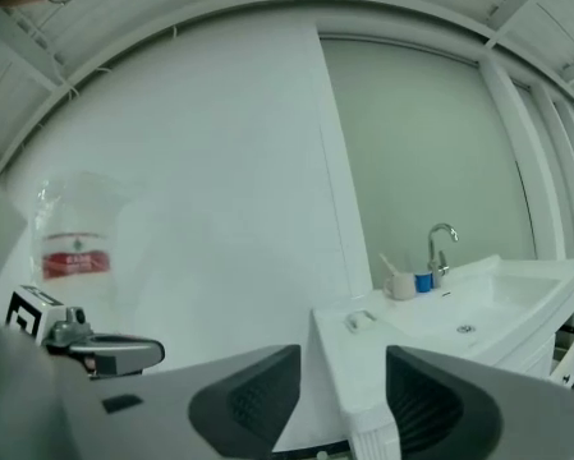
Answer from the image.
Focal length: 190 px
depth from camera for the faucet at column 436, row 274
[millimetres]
609 millimetres

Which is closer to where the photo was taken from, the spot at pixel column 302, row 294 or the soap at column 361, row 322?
the soap at column 361, row 322

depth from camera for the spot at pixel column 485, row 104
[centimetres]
98.0 centimetres

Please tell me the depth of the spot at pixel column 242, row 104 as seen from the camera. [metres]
0.858 metres

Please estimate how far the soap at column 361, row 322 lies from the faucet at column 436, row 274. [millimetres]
418 millimetres

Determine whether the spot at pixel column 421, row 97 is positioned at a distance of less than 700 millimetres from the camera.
no

